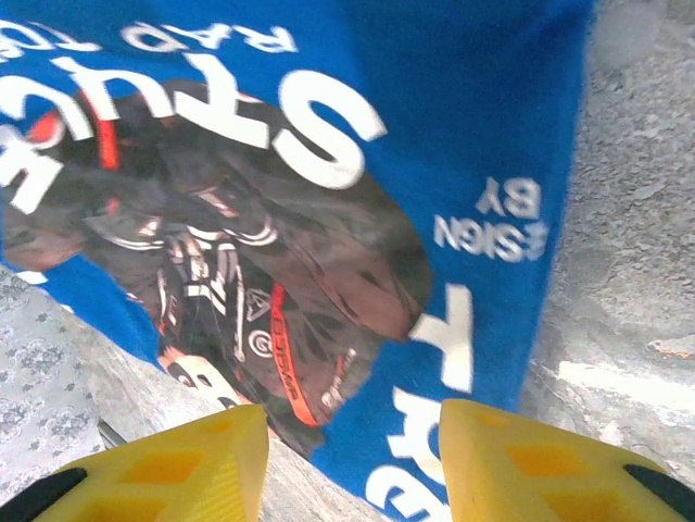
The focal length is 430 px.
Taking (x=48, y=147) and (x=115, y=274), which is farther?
(x=115, y=274)

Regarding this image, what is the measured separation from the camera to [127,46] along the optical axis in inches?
4.63

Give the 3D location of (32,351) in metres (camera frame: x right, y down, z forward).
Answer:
(-0.438, 0.125, 0.580)

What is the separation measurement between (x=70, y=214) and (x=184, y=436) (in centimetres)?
12.8

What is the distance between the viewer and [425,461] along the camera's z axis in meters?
0.123

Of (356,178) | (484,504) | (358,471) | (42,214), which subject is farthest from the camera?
(42,214)

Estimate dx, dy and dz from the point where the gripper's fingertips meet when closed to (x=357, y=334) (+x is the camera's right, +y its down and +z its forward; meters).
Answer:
(0.002, -0.014, 0.032)

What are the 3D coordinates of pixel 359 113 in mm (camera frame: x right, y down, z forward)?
(3, -35, 101)

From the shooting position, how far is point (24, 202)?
0.164 meters

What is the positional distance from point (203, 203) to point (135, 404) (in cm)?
41.1

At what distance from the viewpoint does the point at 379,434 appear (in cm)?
12.9

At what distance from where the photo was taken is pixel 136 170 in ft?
0.461

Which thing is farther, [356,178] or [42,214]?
[42,214]

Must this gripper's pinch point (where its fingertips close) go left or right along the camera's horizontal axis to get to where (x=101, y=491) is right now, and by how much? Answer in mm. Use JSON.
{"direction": "left", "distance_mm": 36}

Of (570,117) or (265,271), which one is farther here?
(265,271)

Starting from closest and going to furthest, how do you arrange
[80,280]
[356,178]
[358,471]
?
[356,178], [358,471], [80,280]

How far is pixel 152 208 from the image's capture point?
0.484ft

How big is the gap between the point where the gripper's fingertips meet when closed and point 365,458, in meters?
0.051

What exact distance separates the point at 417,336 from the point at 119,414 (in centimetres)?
53.7

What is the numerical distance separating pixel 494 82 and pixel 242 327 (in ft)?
0.373

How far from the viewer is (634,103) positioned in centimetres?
9.3

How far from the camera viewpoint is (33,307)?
0.576 m

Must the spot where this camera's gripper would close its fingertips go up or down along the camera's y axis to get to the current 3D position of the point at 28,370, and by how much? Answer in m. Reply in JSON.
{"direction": "down", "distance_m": 0.114}

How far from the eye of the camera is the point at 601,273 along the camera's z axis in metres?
0.109

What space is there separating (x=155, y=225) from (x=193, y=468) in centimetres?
10.6

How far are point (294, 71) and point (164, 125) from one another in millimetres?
50

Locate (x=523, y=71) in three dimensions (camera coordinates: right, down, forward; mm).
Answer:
(36, -39, 87)
